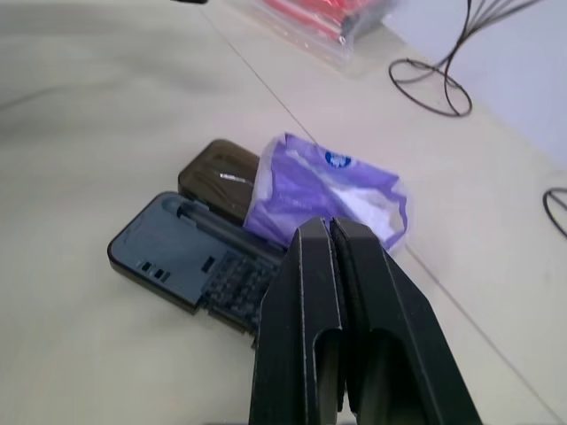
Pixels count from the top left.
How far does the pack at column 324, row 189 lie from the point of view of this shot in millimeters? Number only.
273
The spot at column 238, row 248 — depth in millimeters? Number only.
268
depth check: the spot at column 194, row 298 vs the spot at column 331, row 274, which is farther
spot at column 194, row 298
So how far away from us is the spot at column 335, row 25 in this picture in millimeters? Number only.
569
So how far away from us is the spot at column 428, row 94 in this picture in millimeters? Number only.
602
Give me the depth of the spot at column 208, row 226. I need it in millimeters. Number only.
275
